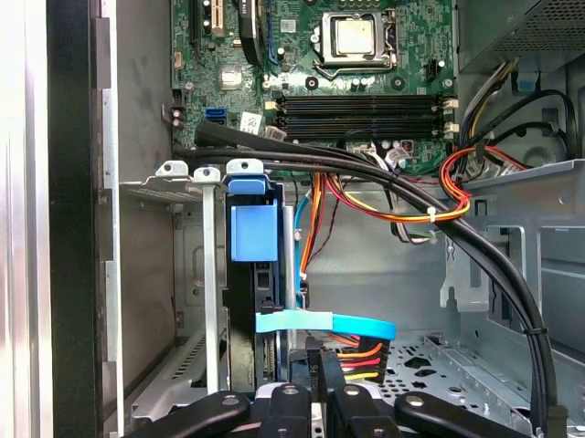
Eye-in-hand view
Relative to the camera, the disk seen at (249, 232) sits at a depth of 168 mm.
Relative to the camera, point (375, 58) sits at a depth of 307 mm.
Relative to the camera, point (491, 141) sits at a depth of 317 mm.
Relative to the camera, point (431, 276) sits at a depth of 328 mm.
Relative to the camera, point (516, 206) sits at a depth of 233 mm.
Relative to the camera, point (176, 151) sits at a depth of 288 mm.
